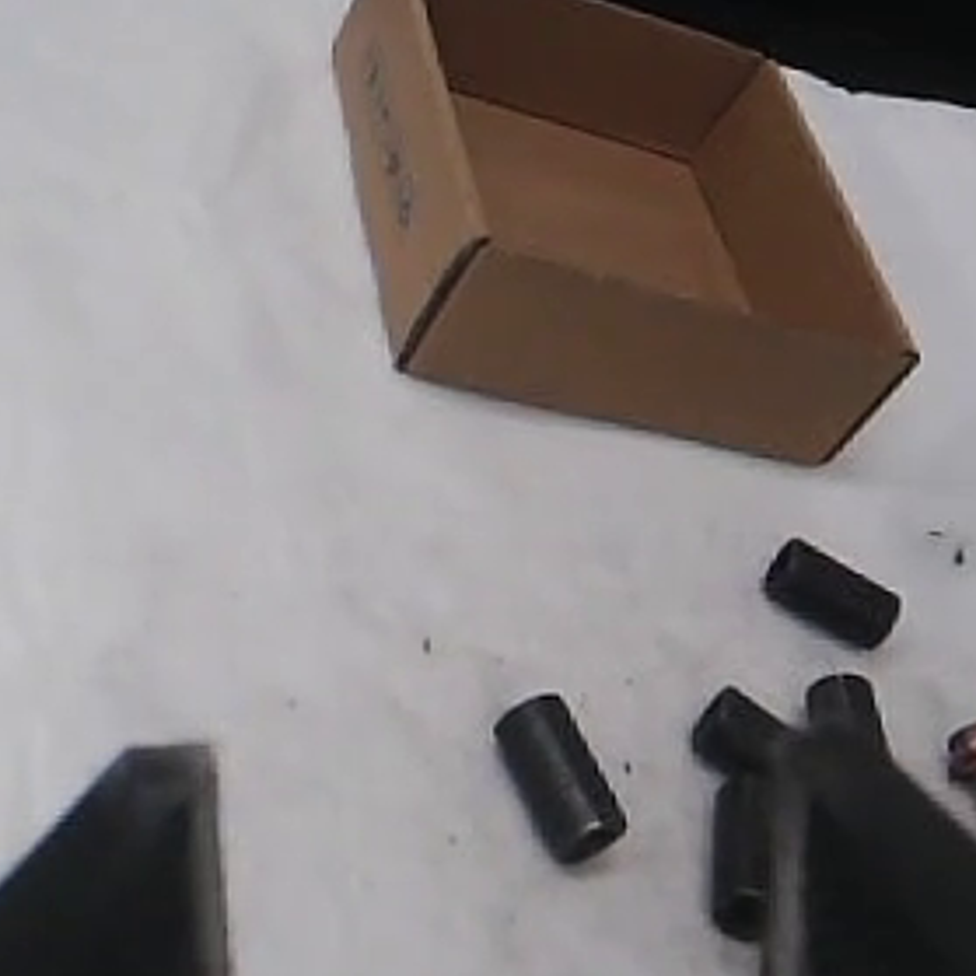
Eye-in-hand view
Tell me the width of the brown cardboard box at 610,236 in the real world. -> 0.178 m
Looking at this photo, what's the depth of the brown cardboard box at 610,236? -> 0.564 m
